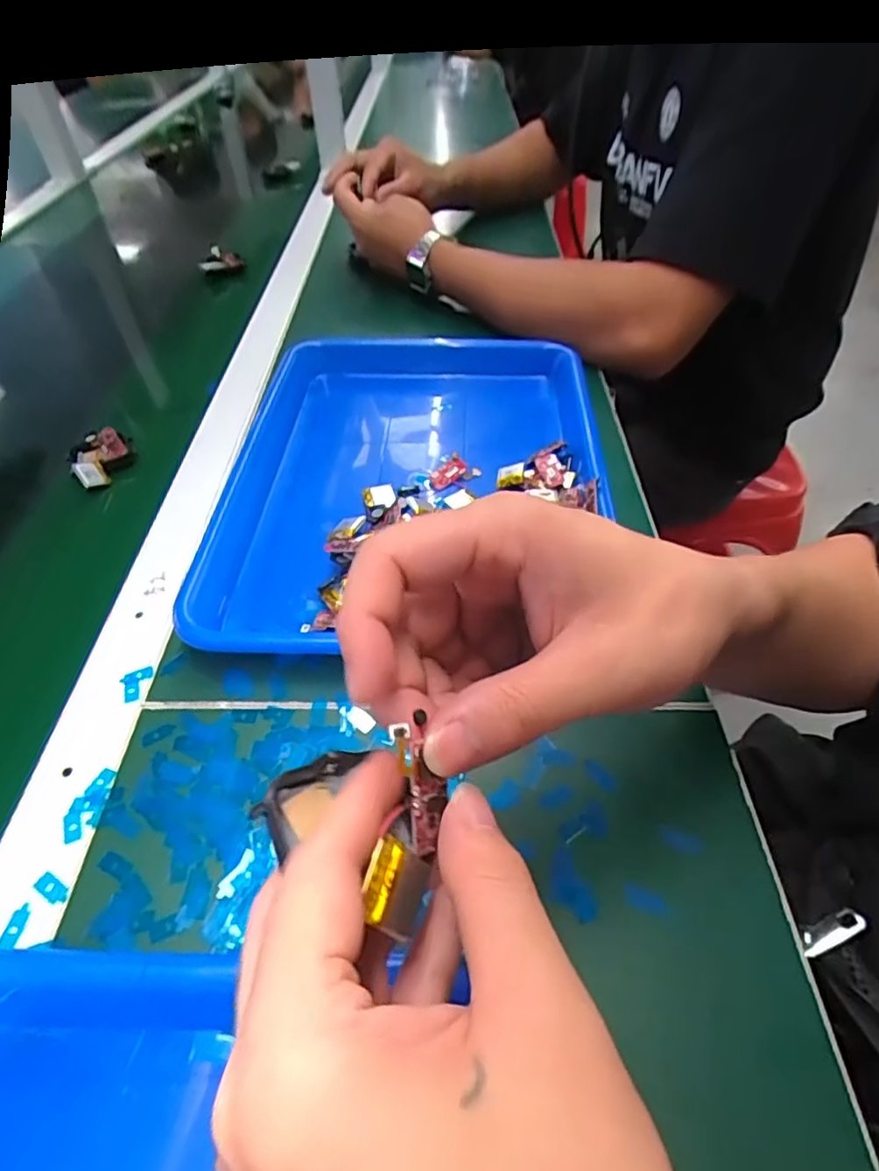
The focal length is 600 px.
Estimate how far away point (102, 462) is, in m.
0.451
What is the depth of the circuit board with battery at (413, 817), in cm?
16.0
